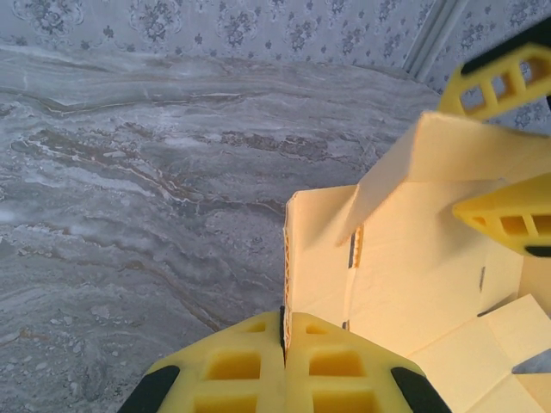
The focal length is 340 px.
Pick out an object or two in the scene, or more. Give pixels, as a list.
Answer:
- thin upright side wall (288, 258)

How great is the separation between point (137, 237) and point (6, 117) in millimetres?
168

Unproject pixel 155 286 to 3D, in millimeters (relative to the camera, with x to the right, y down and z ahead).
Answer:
(-76, 48, 205)

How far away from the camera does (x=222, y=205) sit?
10.61 inches

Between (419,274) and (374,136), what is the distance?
0.28m

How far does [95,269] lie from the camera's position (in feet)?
0.66

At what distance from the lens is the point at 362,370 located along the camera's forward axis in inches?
2.57

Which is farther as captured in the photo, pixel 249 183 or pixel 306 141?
pixel 306 141

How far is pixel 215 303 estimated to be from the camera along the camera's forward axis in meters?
0.21

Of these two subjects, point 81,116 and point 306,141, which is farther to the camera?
point 306,141

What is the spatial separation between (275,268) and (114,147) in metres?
0.17

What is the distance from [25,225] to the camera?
21.0 centimetres

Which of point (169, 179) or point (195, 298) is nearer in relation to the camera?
point (195, 298)

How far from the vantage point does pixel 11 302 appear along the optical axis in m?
0.18

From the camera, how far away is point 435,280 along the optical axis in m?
0.19

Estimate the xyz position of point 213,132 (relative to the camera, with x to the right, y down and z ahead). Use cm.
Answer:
(-6.6, -7.6, 34.1)

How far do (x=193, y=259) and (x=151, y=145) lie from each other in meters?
0.13

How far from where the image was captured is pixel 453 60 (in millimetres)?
675
